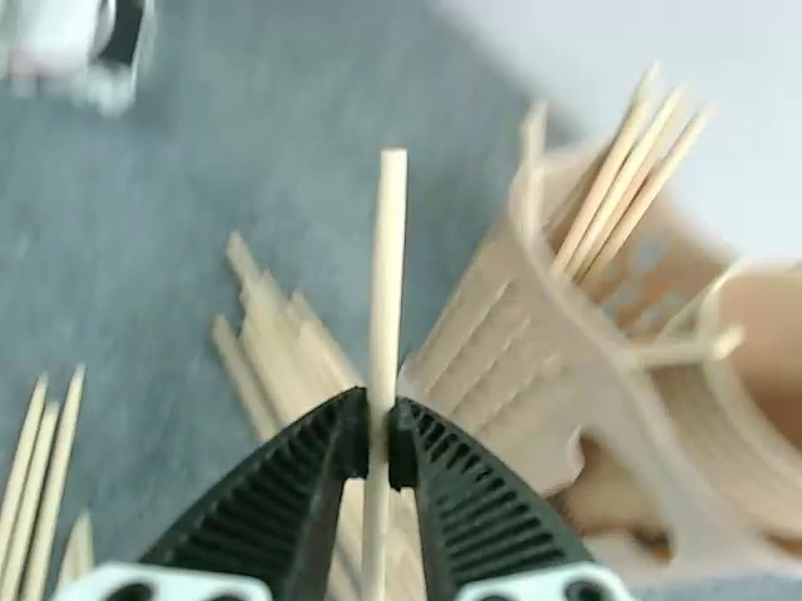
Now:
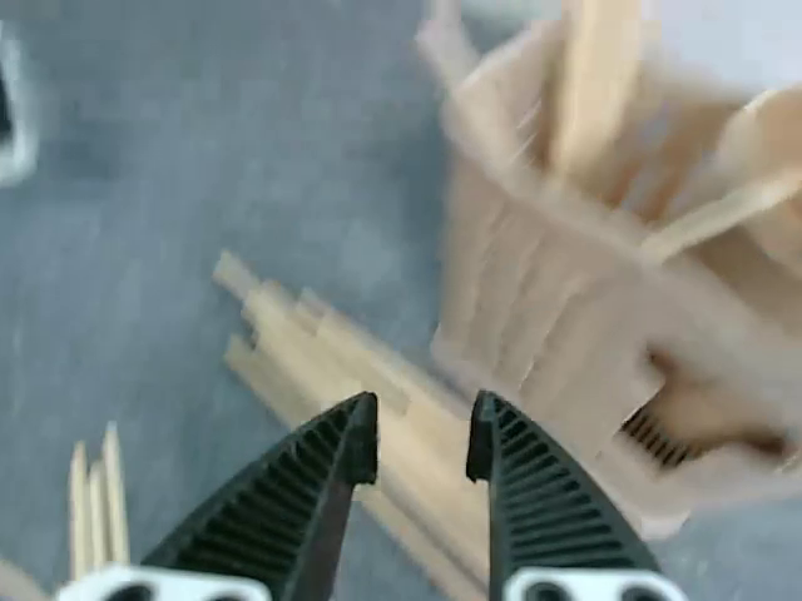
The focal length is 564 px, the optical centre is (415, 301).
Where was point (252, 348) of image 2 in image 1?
[237, 333]
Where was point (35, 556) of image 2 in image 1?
out of view
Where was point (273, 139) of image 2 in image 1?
[309, 154]
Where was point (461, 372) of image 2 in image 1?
hidden
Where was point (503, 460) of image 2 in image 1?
on the gripper
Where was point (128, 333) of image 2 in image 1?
[128, 282]
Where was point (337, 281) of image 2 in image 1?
[331, 297]
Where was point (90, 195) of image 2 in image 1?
[129, 146]
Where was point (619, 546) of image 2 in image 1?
on the gripper
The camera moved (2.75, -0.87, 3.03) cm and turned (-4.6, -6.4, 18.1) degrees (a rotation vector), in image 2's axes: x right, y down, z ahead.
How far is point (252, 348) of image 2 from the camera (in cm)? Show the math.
Match in image 1: (237, 333)
Lens distortion: small
With the camera's turn undone = (237, 333) rotated by (4.6, 6.4, -18.1) degrees = (315, 330)
Parallax in x = 315 − 252 = 63 px
Pixels from centre = 315 − 415 = -100 px
Depth = (focal length × move right − pixels from centre × move ahead) / parallax = (564 × 2.75 − (-100) × 3.03) / 63 = (1551 − (-303)) / 63 = 1854 / 63 = 29.4 cm
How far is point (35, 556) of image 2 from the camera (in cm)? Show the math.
Match in image 1: out of view, so can't triangulate
Estimated depth ≈ 23.4 cm
